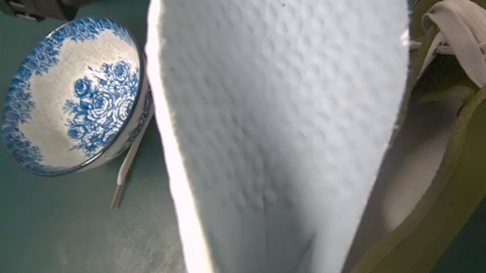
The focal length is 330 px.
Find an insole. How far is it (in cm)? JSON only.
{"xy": [277, 56], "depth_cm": 9.6}
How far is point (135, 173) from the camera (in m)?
0.274
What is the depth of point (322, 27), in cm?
9.7
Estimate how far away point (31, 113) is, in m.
0.272
